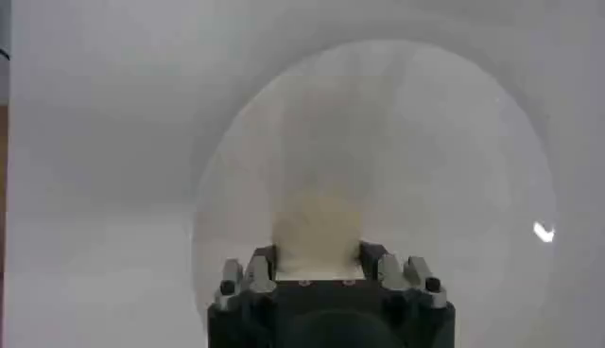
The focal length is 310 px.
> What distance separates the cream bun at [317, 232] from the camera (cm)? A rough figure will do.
20 cm
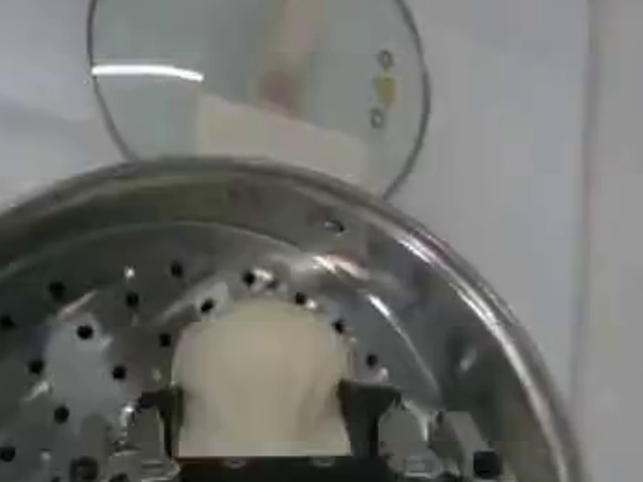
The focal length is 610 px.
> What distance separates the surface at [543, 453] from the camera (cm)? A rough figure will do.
25 cm
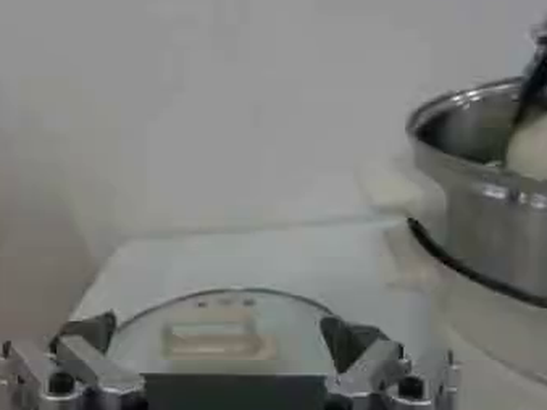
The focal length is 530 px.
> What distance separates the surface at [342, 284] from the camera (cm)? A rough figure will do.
64 cm
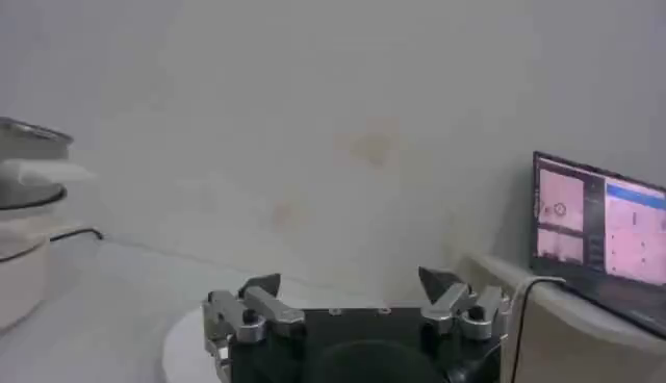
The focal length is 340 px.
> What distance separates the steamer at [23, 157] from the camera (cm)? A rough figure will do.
34 cm
